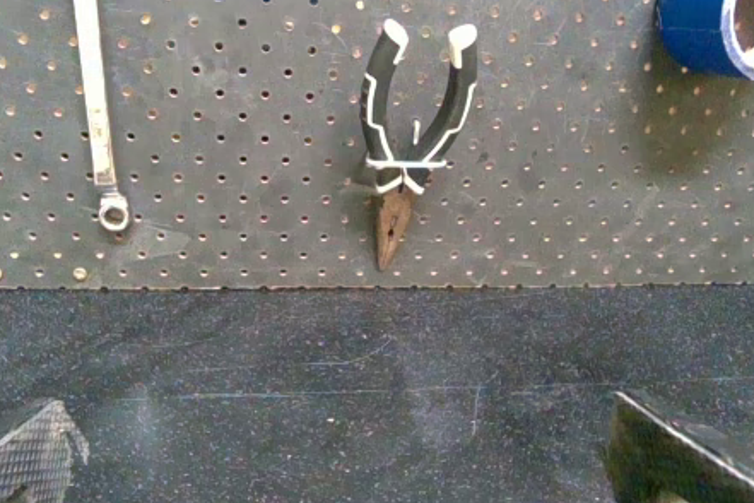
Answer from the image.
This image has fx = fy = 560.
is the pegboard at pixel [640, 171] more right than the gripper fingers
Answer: Yes
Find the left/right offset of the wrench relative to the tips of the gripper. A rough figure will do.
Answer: The arm's lateral step to align the jaws with the wrench is 0.14 m to the left.
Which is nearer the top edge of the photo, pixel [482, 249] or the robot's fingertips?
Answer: Pixel [482, 249] is nearer the top of the photo than the robot's fingertips.
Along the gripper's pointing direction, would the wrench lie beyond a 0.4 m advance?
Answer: No
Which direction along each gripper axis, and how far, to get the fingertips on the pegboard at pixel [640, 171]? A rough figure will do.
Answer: The hand-frame displacement from the fingertips to the pegboard at pixel [640, 171] is 0.20 m to the right, 0.06 m down and 0.29 m forward.
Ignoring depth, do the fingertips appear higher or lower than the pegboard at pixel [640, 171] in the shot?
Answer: In the shot, the fingertips appear lower than the pegboard at pixel [640, 171].
